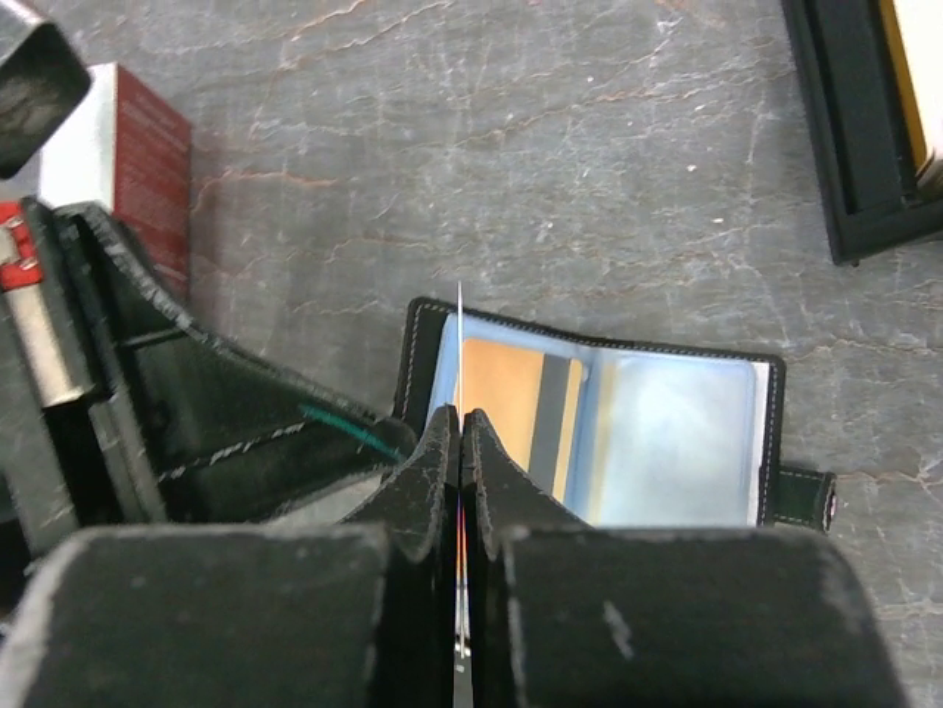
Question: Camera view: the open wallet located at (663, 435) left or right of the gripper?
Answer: Right.

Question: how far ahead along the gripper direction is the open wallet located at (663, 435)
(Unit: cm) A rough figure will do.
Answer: Approx. 4 cm.

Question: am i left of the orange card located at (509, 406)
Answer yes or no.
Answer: Yes.

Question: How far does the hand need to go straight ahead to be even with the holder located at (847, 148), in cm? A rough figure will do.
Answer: Approx. 10 cm.

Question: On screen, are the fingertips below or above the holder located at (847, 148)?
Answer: Below.

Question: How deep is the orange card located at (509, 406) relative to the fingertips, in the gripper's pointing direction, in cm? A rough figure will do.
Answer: Approx. 5 cm.

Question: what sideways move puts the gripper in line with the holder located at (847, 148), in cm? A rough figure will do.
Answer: Right: 13 cm.

